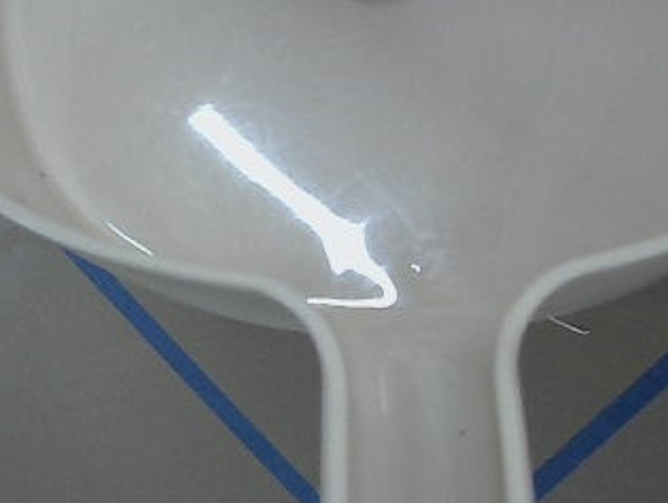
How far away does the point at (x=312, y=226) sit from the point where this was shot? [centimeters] 20.7 centimeters
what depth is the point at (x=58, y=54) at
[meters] 0.222 meters
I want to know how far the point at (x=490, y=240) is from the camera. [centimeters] 20.3 centimeters
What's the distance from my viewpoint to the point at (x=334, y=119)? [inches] 8.5 inches
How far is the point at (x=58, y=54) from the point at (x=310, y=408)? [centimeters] 24.7 centimeters
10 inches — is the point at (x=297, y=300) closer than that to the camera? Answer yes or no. yes
